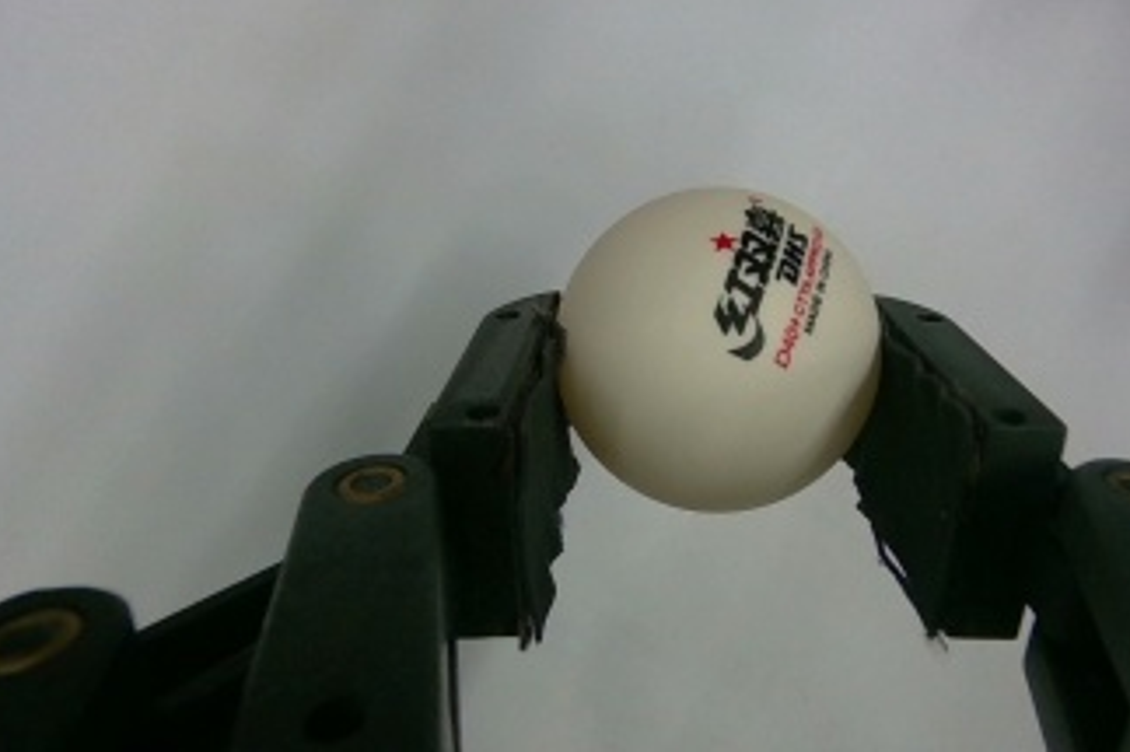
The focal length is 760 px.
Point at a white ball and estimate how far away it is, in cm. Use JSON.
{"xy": [718, 323], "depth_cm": 8.5}
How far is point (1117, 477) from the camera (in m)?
0.071
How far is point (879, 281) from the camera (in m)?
0.210
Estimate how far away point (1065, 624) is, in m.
0.068
